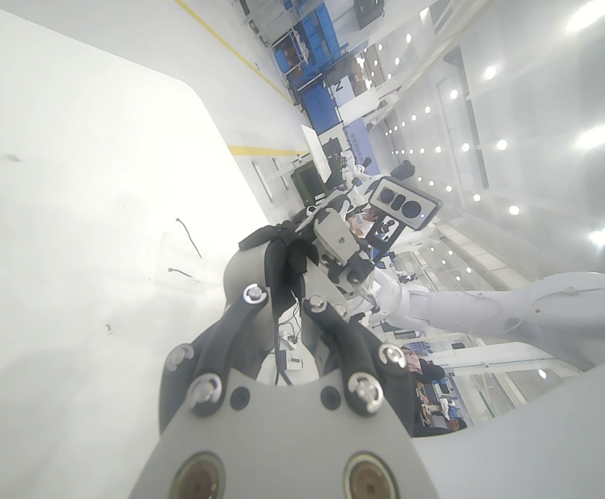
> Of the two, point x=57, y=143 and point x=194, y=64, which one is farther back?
Point x=194, y=64.
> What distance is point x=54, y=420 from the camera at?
Roughly 19.4cm.
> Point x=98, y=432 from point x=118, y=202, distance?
Roughly 28.1cm.
